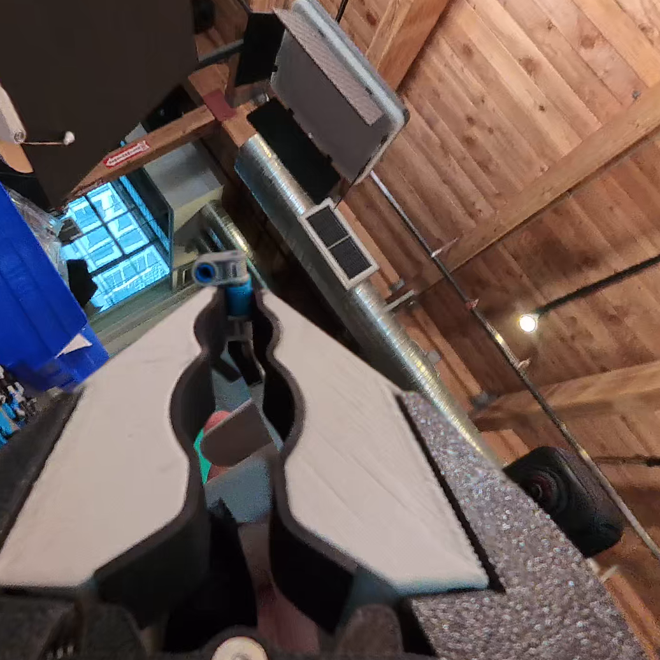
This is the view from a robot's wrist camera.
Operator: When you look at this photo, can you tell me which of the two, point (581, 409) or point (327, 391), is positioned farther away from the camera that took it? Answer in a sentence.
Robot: It's point (581, 409).
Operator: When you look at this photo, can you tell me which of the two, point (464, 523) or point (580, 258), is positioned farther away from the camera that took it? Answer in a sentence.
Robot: It's point (580, 258).
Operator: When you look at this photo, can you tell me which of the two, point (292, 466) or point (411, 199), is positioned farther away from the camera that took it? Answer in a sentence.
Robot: It's point (411, 199).
